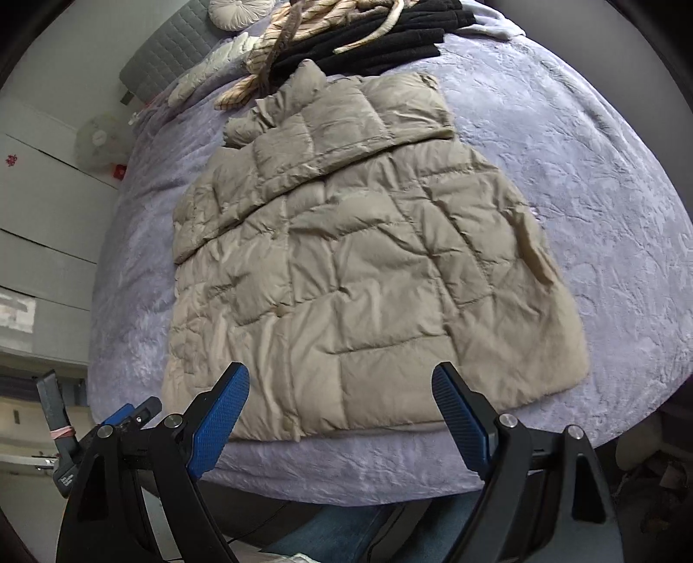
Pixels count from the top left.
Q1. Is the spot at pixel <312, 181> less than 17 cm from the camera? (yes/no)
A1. no

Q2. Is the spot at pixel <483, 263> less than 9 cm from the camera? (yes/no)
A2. no

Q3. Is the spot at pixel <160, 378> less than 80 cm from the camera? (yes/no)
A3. yes

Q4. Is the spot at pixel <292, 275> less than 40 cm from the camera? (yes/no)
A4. yes

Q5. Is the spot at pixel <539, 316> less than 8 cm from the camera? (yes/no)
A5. no

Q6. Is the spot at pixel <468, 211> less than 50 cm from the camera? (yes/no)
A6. yes

